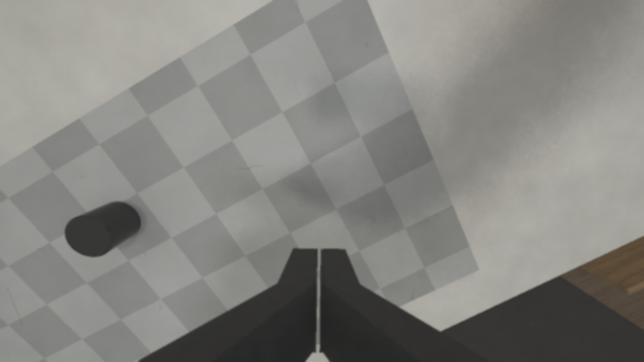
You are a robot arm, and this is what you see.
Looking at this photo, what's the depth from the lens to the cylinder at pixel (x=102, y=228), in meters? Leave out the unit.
0.157
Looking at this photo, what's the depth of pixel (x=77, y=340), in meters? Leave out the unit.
0.211
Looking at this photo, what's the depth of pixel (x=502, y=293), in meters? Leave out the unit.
0.218
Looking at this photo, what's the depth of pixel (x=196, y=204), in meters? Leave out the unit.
0.185
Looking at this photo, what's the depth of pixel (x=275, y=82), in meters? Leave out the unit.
0.166
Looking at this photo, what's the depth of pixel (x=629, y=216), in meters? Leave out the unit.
0.204
